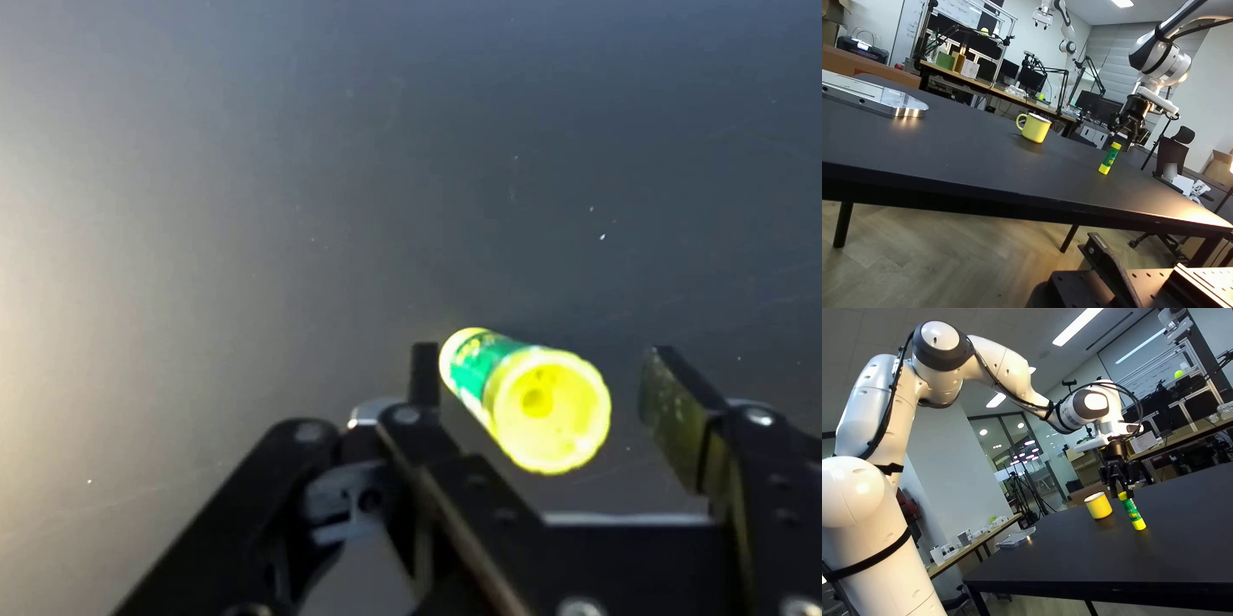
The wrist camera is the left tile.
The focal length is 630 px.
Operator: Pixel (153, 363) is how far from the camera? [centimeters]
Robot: 26.0 cm
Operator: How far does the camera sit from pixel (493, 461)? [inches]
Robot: 10.8 in
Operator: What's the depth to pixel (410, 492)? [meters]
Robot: 0.104 m
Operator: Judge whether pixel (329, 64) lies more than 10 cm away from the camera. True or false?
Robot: true
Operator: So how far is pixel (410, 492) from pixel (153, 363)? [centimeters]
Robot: 18.8 cm
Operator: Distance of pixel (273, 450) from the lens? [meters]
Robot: 0.111 m
